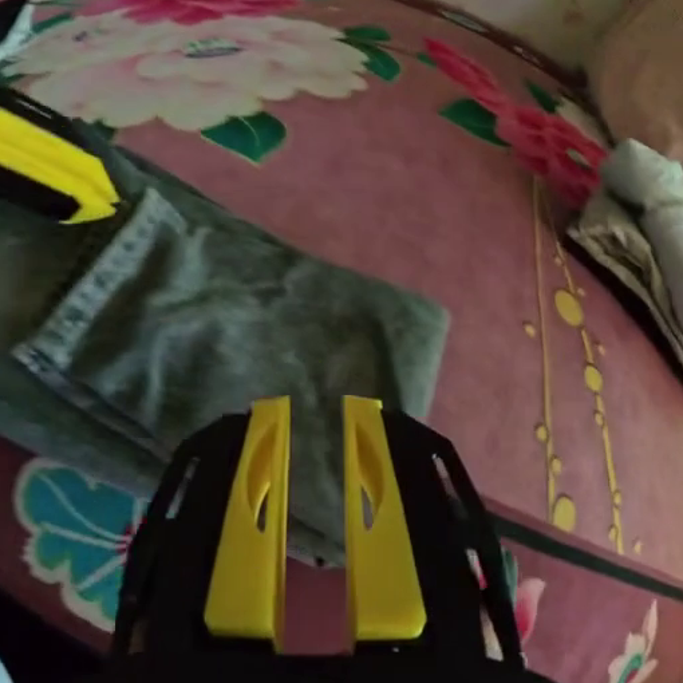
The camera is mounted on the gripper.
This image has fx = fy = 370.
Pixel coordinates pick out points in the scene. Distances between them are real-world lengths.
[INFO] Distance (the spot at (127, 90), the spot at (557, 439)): 842 millimetres
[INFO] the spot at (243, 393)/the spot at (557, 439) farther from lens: the spot at (557, 439)
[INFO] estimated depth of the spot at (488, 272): 506 millimetres
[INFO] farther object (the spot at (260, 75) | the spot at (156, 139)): the spot at (260, 75)
